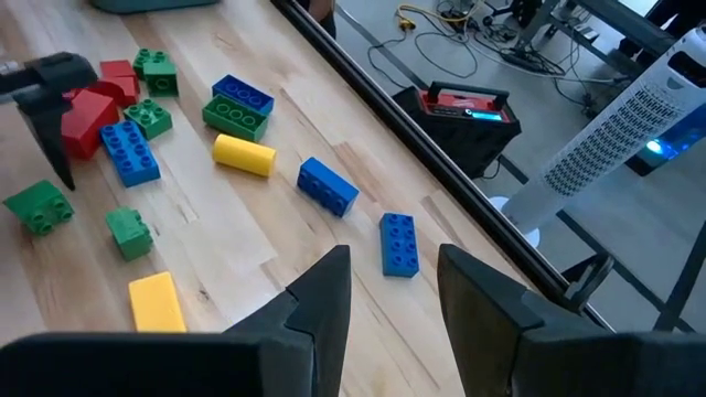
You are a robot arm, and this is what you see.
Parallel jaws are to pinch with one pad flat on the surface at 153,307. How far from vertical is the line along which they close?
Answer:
1 degree
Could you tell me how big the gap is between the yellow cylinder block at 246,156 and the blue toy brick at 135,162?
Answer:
51 mm
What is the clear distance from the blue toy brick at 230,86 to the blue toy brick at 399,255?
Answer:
186 mm
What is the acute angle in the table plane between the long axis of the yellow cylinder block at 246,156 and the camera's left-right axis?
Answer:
9 degrees
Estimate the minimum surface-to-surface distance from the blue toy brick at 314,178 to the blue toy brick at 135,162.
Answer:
131 mm
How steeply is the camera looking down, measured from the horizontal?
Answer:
52 degrees
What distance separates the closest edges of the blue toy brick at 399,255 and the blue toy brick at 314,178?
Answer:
35 mm
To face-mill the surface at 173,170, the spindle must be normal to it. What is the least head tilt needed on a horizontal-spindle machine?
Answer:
90 degrees
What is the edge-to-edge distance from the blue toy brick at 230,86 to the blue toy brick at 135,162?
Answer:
93 mm
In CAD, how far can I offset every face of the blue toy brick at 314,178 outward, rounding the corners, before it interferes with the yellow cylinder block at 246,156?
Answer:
27 mm
